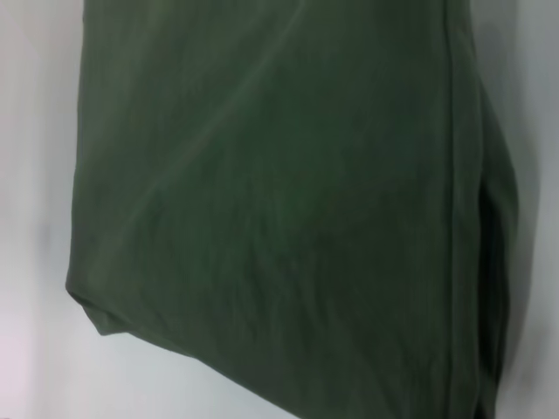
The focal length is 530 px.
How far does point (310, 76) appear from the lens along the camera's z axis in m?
0.266

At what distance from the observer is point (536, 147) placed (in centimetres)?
21.8

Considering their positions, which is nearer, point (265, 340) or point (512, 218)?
point (512, 218)

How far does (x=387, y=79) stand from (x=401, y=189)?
0.168 feet

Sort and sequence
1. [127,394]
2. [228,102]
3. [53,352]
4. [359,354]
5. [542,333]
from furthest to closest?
1. [53,352]
2. [127,394]
3. [228,102]
4. [359,354]
5. [542,333]

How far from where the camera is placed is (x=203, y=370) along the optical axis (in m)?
0.332

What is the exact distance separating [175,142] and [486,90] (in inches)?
7.34

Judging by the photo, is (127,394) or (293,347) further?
(127,394)

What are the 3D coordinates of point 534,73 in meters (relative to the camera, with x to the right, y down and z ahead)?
(0.102, -0.056, 0.219)

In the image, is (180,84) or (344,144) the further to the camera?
(180,84)

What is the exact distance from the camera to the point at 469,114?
0.752 feet

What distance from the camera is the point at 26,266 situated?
478 mm

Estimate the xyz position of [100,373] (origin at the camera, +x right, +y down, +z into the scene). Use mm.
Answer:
(-137, 121, 399)

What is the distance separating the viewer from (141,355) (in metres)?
0.370

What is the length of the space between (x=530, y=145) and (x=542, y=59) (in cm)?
3.5

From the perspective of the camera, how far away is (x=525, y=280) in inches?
8.61

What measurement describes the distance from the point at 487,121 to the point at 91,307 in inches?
11.62

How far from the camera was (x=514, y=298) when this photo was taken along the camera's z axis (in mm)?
222

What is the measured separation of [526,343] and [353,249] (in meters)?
0.082

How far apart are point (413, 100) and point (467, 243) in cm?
6.8

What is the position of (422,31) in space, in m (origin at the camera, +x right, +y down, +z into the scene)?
(0.061, -0.080, 0.238)

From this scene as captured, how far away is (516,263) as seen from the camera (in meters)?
0.222

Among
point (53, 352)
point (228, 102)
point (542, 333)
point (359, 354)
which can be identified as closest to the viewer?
point (542, 333)
